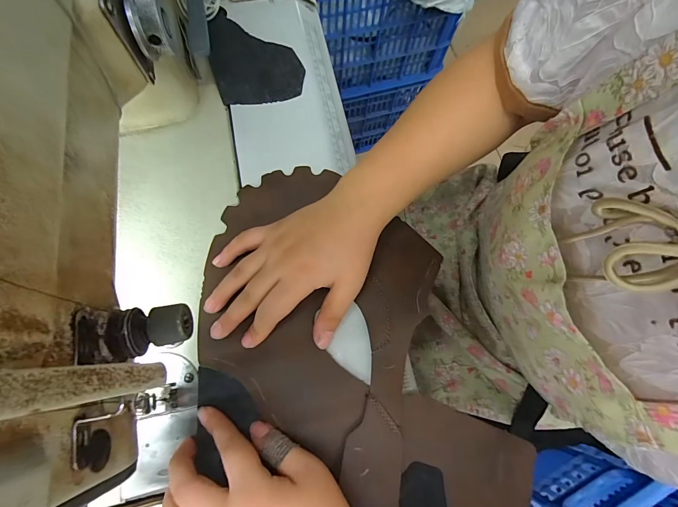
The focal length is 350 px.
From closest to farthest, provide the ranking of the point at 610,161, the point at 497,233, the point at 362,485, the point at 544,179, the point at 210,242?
the point at 610,161 < the point at 544,179 < the point at 362,485 < the point at 497,233 < the point at 210,242

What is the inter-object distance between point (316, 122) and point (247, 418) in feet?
0.93

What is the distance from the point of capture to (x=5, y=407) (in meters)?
0.08

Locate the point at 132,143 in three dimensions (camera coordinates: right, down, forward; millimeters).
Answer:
(-208, -111, 349)

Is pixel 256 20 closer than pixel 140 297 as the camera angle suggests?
No

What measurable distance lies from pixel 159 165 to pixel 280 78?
153 mm

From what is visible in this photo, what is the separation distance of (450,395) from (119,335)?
0.39m

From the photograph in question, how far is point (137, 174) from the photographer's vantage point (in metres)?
0.34

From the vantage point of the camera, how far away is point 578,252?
231mm

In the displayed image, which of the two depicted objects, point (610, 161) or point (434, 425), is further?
point (434, 425)

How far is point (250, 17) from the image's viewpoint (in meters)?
0.39

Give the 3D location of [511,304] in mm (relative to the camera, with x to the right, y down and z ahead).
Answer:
(147, 43, 299)

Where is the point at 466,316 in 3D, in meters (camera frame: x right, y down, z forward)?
(0.166, 0.081, 0.458)

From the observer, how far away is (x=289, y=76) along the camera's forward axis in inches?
14.42

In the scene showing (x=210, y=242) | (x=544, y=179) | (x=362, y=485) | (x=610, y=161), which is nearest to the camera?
(x=610, y=161)

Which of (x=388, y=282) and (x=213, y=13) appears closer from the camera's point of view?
(x=388, y=282)

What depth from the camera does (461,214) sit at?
0.47 metres

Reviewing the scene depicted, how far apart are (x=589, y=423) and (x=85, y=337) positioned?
29.9 cm

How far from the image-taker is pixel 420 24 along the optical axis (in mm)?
740

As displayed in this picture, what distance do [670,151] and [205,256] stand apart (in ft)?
1.07

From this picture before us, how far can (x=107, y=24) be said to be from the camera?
18.8 cm

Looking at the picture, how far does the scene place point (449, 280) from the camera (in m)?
0.46

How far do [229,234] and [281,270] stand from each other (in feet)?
0.27
